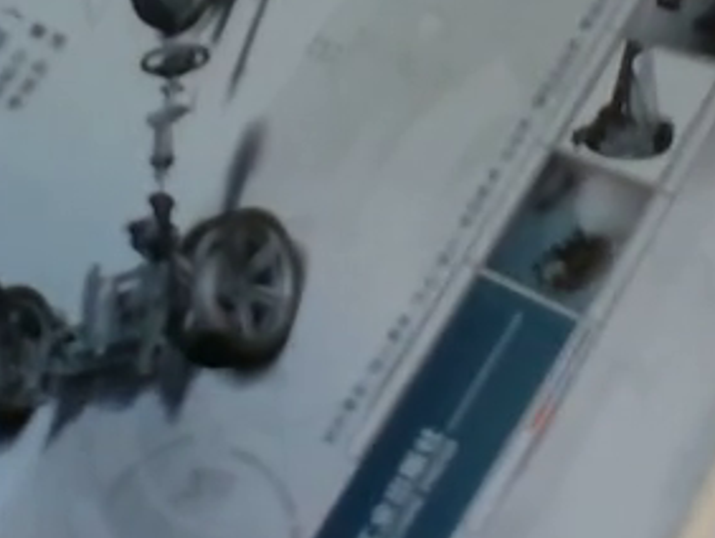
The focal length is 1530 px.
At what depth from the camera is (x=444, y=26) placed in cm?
30.2

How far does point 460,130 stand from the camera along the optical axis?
292 mm

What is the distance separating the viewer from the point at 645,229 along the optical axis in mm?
271

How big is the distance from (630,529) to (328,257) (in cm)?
7.3

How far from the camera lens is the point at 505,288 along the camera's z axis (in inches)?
10.82

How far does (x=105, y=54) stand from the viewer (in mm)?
323

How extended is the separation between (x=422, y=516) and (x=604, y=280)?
5.1cm

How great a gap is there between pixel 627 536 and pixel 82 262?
0.382 feet

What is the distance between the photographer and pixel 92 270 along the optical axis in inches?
11.85

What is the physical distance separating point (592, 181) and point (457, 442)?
5.3cm

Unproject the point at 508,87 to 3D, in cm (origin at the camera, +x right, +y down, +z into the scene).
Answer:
(2.9, -3.5, 29.2)

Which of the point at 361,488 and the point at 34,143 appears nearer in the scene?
the point at 361,488

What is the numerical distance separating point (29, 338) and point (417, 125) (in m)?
0.086

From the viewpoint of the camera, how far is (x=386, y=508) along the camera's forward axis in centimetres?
26.6

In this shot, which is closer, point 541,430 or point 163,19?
point 541,430

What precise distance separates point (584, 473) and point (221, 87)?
108mm

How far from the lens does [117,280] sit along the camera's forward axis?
0.298 metres

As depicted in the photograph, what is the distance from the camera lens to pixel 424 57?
0.301m

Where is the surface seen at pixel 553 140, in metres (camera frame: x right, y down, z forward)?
(0.036, -0.024, 0.284)

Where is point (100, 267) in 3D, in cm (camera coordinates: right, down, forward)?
(-5.1, 0.0, 30.0)
